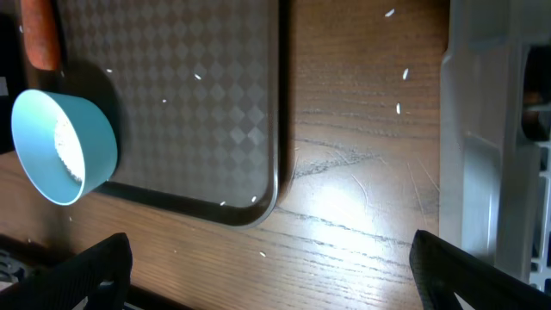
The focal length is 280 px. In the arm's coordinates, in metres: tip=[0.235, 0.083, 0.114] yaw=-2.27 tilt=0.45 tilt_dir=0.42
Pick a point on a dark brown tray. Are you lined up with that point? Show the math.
Dark brown tray: pixel (173, 61)
Going straight down, the gripper lands at: (342, 164)
Offset right in the image ≈ -0.152 m
Offset up in the image ≈ 0.077 m
Image right, in the arm's axes = (cos(yaw), sin(yaw)) = (cos(-2.27), sin(-2.27)) = (-0.644, -0.765)
Image up, in the arm's axes = (-sin(yaw), cos(yaw)) = (0.765, -0.644)
Move = offset right × image right + offset up × image up = -0.152 × (-0.644, -0.765) + 0.077 × (0.765, -0.644) = (0.157, 0.067) m
New position = tip + move = (0.235, 0.083) + (0.157, 0.067) = (0.392, 0.150) m
Length of the move = √(0.157² + 0.067²) = 0.171 m
Lined up (within 0.02 m)? 0.171 ≥ 0.02, so no
